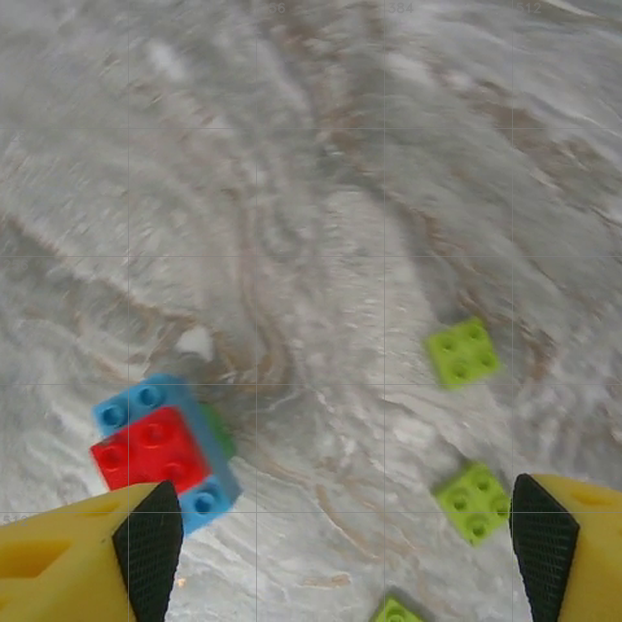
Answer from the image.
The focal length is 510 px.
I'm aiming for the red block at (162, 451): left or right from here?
left
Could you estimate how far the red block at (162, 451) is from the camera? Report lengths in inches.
7.3in
